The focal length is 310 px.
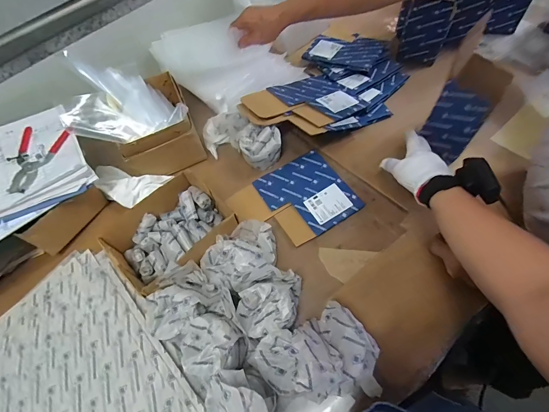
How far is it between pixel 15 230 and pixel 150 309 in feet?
0.927

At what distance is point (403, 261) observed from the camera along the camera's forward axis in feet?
1.753

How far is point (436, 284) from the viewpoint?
1.685 feet

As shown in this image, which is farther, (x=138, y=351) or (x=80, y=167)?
(x=80, y=167)

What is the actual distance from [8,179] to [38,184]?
0.059m

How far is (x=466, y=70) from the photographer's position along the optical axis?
1.907 ft

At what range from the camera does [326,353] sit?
441 millimetres

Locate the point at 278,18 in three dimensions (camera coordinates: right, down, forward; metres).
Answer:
(0.009, -0.390, 0.645)

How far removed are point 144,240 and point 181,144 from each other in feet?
0.743

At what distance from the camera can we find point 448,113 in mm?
573

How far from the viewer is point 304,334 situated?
0.444 m

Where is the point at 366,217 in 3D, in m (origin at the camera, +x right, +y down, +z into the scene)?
(0.173, 0.021, 0.586)

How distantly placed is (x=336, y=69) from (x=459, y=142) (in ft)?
1.072

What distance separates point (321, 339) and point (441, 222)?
24.4 centimetres

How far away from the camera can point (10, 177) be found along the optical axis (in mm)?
574

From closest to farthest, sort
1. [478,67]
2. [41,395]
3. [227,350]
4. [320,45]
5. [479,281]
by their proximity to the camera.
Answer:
[479,281] → [227,350] → [41,395] → [478,67] → [320,45]

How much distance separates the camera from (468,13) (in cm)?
76.4

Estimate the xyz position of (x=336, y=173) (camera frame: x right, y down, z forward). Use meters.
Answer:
(0.127, -0.067, 0.635)

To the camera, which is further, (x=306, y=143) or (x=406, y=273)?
(x=306, y=143)

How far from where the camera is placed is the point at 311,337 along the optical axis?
44.5cm

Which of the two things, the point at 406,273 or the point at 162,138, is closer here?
the point at 406,273

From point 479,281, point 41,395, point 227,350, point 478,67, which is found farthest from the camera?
point 478,67

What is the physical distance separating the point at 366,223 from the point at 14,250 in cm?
72.3
